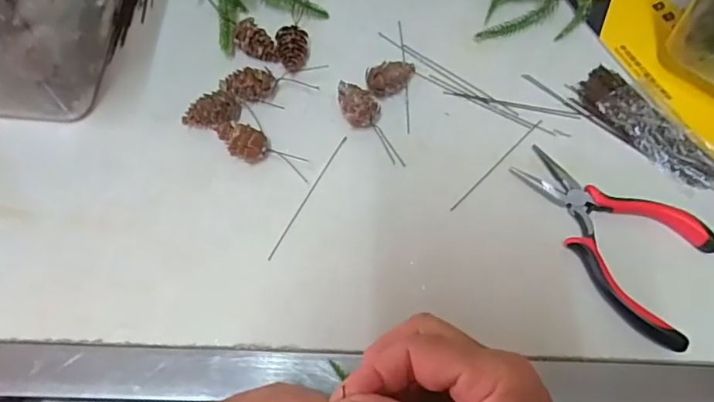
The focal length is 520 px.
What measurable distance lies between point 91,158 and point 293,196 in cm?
13.9

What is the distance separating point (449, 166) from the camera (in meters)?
0.358

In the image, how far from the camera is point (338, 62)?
1.264ft

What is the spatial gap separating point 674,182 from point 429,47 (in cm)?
19.7

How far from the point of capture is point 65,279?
1.043 feet

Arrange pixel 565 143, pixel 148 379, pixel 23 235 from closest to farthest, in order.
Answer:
1. pixel 148 379
2. pixel 23 235
3. pixel 565 143

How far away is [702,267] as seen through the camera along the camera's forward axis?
0.336 meters

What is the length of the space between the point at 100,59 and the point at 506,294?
1.043ft

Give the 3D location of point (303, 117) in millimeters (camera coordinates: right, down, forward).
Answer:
(-38, -59, 368)

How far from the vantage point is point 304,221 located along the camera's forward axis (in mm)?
336

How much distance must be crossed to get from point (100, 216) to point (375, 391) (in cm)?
21.7

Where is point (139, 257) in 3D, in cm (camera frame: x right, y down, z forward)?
(-13.6, 3.5, 32.6)

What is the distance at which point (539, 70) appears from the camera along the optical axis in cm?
39.2

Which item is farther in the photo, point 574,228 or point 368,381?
point 574,228

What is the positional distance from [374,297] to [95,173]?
0.661ft

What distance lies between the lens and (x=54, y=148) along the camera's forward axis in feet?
1.152

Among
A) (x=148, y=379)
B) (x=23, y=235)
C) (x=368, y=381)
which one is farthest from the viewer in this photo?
(x=23, y=235)

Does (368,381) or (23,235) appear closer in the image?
(368,381)

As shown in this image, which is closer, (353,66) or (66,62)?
(66,62)

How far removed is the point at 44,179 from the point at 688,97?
1.500 feet

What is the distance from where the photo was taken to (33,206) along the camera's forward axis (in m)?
0.336

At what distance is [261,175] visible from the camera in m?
0.347

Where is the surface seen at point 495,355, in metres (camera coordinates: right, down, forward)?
(0.058, 0.064, 0.218)
